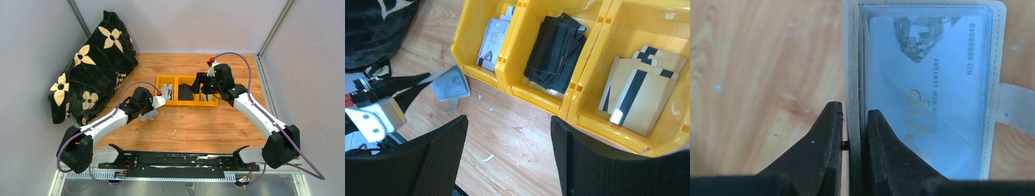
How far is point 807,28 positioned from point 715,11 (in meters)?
0.08

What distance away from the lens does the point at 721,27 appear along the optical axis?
26.7 cm

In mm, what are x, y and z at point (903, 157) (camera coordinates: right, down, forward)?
(10, 15, 94)

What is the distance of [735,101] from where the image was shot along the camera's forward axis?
0.934ft

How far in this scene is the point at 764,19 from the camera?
0.25 meters

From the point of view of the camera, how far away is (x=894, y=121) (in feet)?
0.60

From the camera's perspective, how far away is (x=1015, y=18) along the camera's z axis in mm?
175

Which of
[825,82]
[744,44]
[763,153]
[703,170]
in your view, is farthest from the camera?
[703,170]

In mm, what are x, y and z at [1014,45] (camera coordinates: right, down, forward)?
(74, -25, 179)

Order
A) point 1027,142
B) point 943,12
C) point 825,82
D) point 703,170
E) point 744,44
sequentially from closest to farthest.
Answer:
point 943,12 → point 1027,142 → point 825,82 → point 744,44 → point 703,170

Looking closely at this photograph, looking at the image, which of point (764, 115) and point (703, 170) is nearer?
point (764, 115)

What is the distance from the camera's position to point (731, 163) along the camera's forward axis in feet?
1.02

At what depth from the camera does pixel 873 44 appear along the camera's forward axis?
0.17 metres

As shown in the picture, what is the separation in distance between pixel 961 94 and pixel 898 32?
0.141 ft

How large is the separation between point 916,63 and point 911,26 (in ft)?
0.06

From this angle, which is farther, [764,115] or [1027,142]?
[764,115]

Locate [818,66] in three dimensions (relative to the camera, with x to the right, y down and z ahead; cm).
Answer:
(-2.8, -2.0, 23.8)

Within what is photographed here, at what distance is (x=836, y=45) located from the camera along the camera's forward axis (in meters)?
0.23

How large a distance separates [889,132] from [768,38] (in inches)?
6.38

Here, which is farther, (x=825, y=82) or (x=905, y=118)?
(x=825, y=82)

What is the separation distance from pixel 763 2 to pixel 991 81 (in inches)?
6.04

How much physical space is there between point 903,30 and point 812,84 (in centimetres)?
9.3

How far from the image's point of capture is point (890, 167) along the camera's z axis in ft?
0.29
